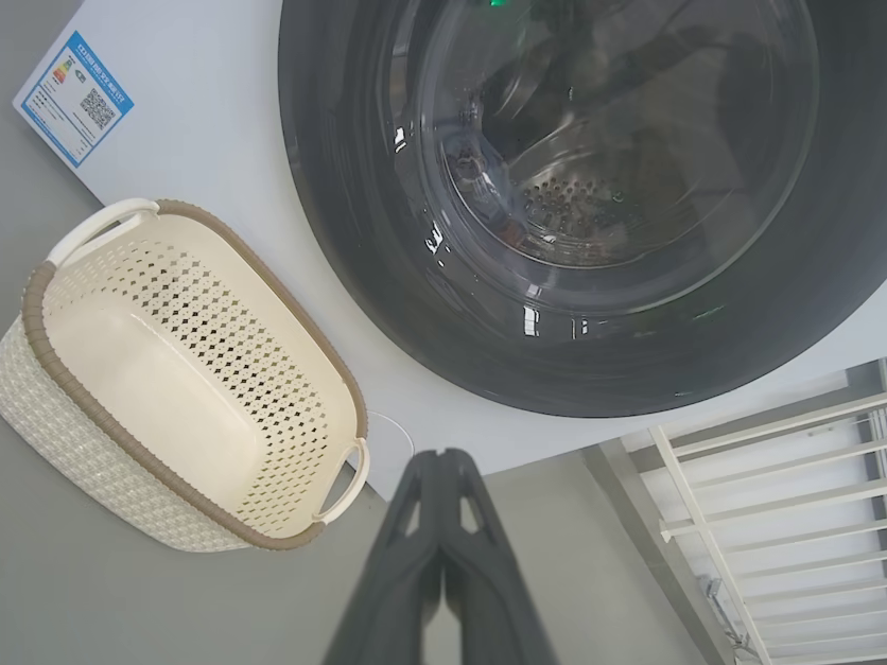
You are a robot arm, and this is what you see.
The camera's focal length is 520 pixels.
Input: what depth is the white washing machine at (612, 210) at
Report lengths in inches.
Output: 17.4 inches
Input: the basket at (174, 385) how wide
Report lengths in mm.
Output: 277 millimeters
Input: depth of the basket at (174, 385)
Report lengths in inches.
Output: 20.4 inches
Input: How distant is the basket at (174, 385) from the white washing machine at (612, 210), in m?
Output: 0.449 meters
